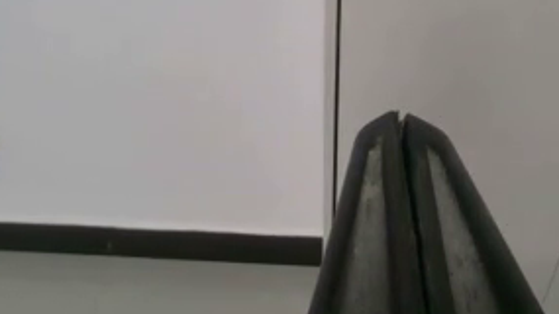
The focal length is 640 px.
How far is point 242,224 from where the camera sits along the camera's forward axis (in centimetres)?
92.1

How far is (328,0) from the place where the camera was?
1.344 ft

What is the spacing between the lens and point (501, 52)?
42.7 centimetres

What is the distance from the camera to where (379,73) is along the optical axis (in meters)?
0.444

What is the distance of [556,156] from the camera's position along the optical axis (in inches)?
19.09

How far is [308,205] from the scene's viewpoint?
88.0cm

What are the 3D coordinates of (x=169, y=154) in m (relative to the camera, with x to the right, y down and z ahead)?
(-0.140, -0.004, 0.850)

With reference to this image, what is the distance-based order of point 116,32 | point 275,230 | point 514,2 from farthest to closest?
point 275,230 > point 116,32 > point 514,2

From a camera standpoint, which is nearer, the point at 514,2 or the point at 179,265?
the point at 514,2

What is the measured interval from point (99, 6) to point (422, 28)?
16.72 inches

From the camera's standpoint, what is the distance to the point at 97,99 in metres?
0.805

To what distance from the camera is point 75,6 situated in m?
0.727

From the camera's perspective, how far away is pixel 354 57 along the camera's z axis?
0.436m

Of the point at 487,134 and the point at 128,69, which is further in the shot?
the point at 128,69

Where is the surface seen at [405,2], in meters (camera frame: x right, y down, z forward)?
(0.080, -0.098, 0.407)

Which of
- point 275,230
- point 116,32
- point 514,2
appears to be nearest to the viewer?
point 514,2

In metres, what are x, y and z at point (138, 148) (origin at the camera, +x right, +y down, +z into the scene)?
(-0.179, -0.012, 0.851)

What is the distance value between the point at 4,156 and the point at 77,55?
0.206m

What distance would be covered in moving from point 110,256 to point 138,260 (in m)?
0.042

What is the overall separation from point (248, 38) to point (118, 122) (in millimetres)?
212

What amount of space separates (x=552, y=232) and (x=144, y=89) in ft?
1.598

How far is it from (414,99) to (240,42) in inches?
12.52

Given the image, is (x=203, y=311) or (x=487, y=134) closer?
(x=487, y=134)
